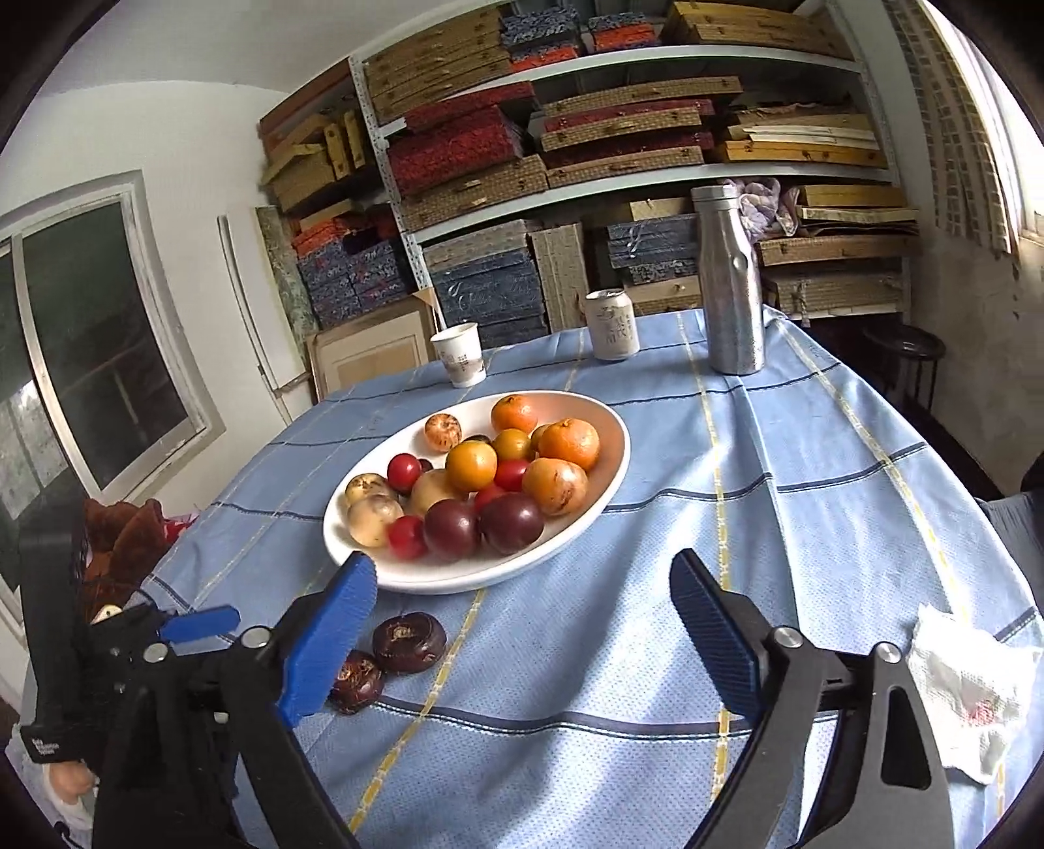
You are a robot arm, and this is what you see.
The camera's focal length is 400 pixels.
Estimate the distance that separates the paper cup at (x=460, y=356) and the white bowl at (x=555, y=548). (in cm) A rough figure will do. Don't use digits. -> Forty-one centimetres
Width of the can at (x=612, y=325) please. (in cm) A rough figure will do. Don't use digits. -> Seven centimetres
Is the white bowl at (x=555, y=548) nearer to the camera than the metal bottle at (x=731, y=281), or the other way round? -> The white bowl
